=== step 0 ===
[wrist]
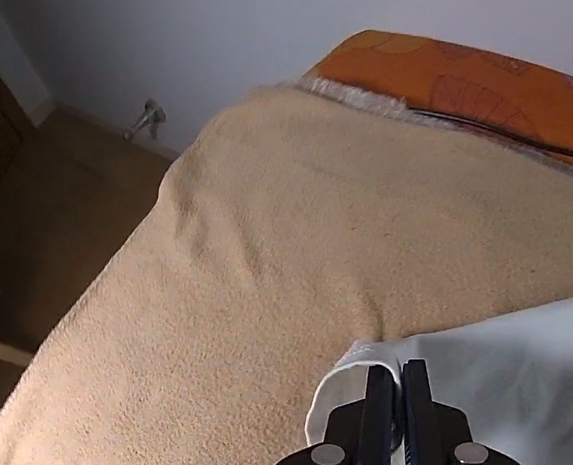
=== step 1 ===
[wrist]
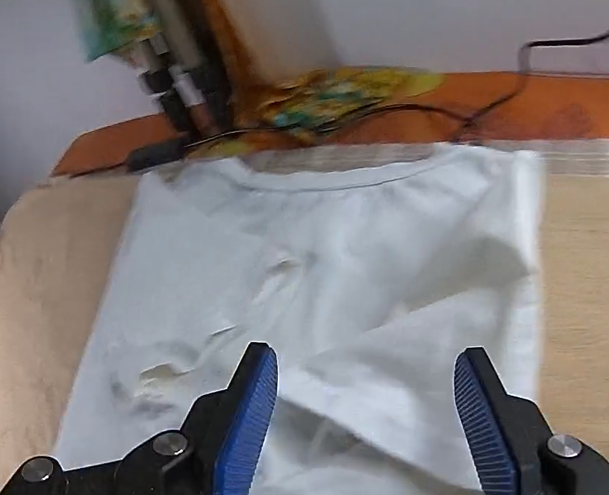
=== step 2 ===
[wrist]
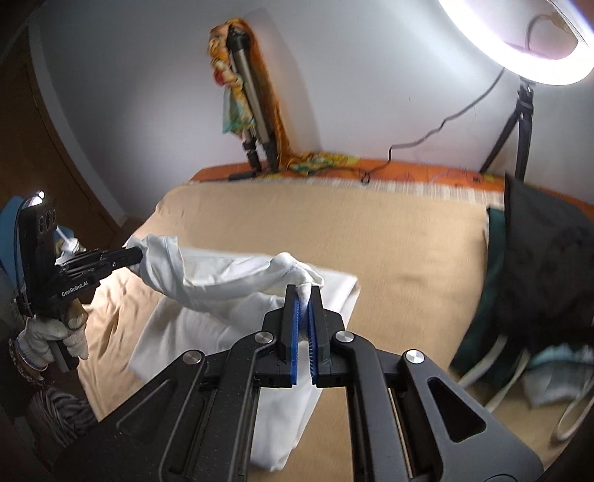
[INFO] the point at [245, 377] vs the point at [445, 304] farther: the point at [445, 304]
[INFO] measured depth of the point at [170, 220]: 48 cm
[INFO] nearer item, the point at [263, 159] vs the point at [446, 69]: the point at [446, 69]
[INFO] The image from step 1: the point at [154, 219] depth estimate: 31 cm
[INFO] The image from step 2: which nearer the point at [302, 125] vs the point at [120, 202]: the point at [302, 125]
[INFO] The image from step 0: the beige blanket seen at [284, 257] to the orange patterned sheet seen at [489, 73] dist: 18 cm
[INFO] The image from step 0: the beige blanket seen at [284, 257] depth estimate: 18 cm
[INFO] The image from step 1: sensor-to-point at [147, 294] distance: 28 cm
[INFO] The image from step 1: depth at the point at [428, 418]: 18 cm
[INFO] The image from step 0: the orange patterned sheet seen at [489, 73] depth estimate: 24 cm
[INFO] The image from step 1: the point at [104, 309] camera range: 30 cm
